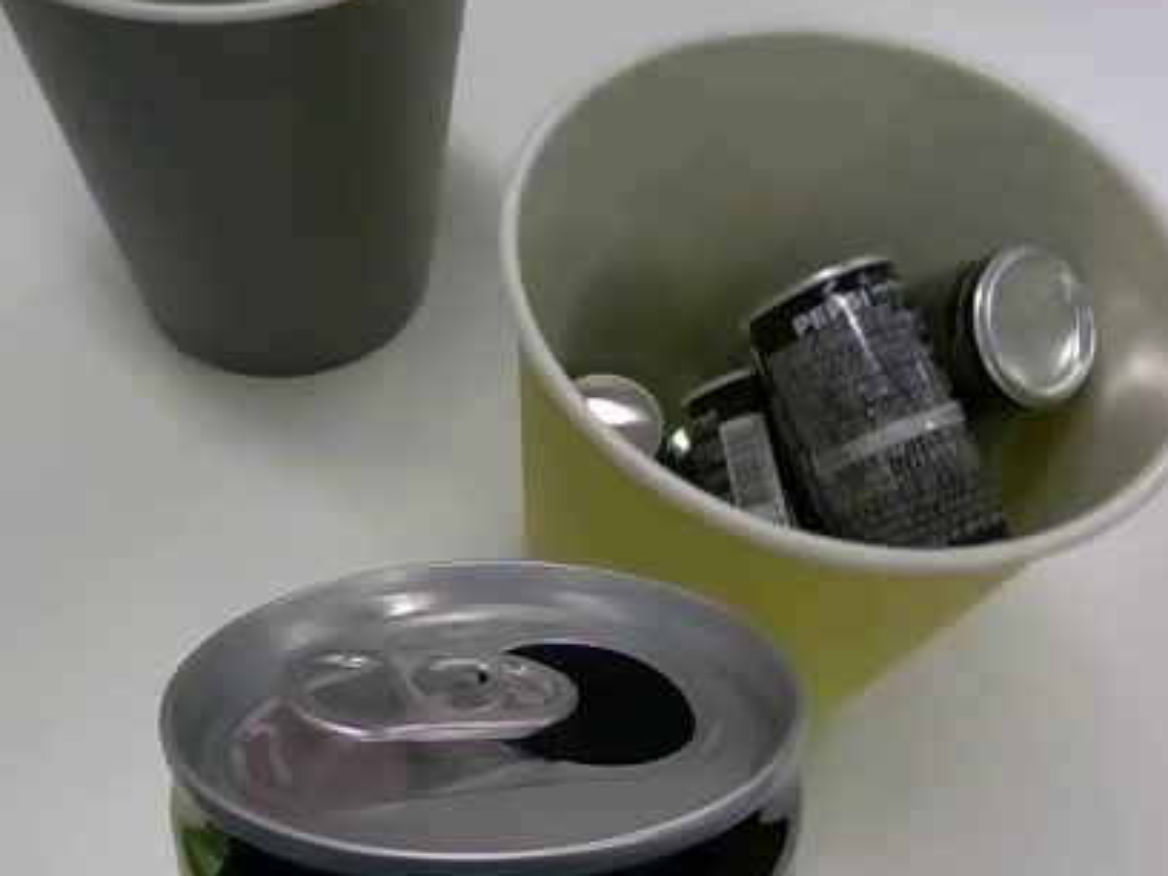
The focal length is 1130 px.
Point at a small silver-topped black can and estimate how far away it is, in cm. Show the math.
Pixel: (1026, 327)
Endpoints: (986, 260), (1043, 406)
Size in the image = sqrt((1043 - 986)^2 + (406 - 260)^2) = 157 px
Real size: about 5.0 cm
Depth = focal length * real size / size in the image = 1130 * 5.0 / 157 = 36.0 cm
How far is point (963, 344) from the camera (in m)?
0.354
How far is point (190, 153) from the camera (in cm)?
42.5
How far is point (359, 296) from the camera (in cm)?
53.6
